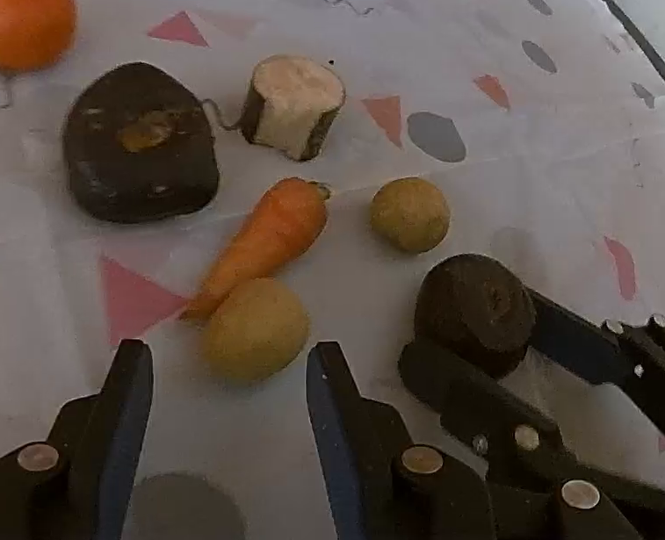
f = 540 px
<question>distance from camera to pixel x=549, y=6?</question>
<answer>39.6 cm</answer>
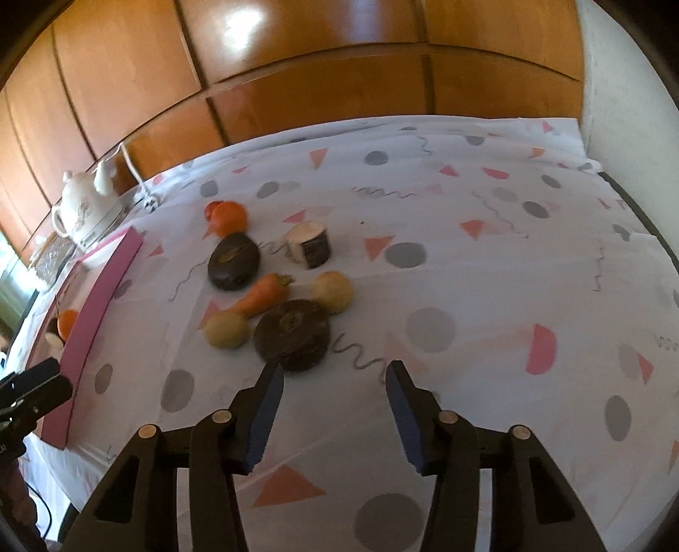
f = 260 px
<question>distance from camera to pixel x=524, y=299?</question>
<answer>13.9 cm</answer>
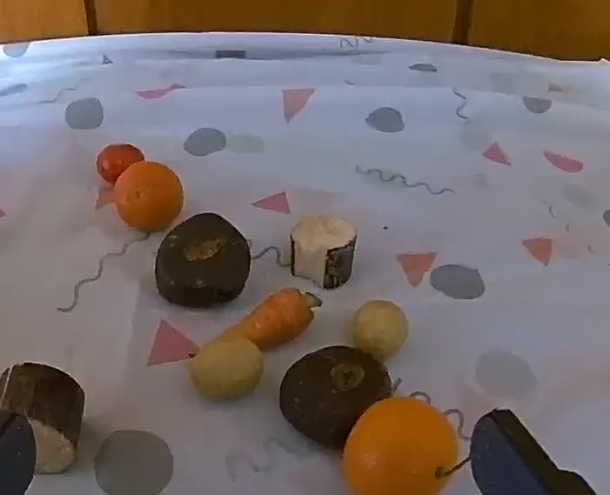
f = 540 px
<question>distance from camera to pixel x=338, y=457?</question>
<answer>19.2 cm</answer>
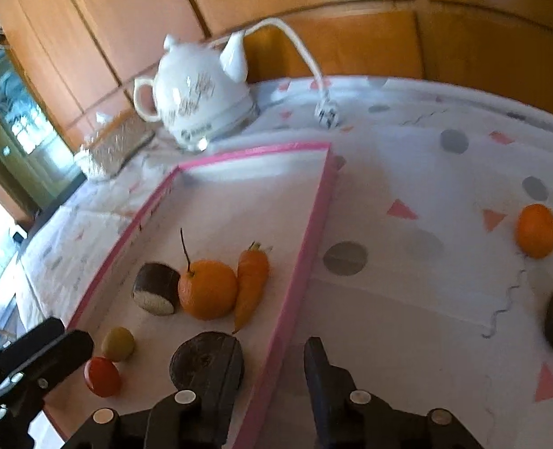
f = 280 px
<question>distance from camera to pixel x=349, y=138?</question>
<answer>27.7 cm</answer>
